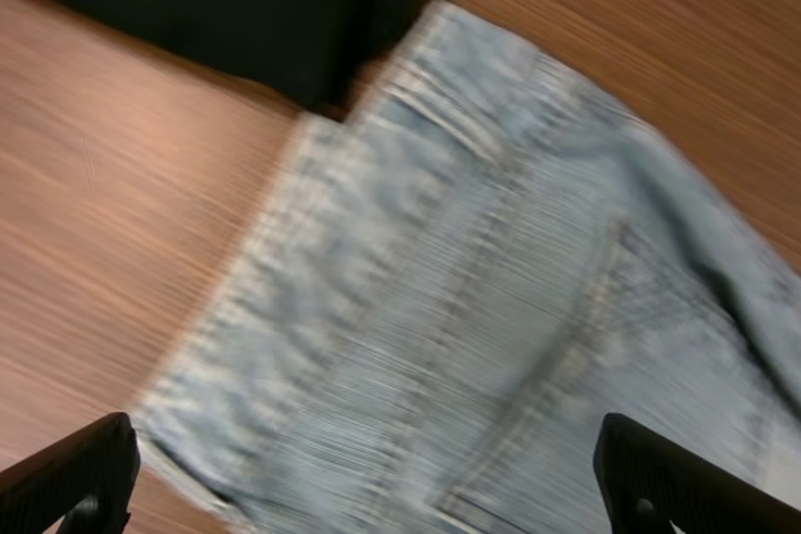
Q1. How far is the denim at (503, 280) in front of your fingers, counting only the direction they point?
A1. Approximately 10.9 cm

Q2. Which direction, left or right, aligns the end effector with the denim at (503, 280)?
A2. Right

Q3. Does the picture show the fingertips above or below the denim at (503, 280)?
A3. Below

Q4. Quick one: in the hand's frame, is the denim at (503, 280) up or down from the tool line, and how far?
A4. Down: 2.2 cm

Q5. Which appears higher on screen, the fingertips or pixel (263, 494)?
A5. The fingertips

